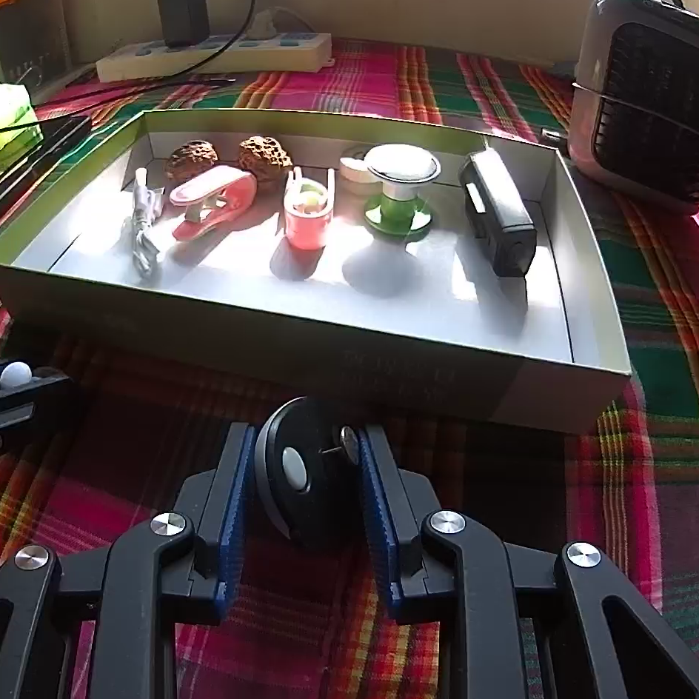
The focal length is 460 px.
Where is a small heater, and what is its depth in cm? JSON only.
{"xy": [660, 101], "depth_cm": 17.8}
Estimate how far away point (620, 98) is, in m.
0.193
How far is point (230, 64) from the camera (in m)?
0.390
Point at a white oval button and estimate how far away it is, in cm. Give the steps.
Location: (294, 465)
Edges: (289, 447), (300, 491)
Size in pixels = √((300 - 289)² + (491 - 447)²) = 45 px
Physical size ≈ 1.1 cm
Distance = focal length · physical size / size in pixels = 460 · 1.1 / 45 = 11.2 cm
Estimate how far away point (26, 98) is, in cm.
31.5
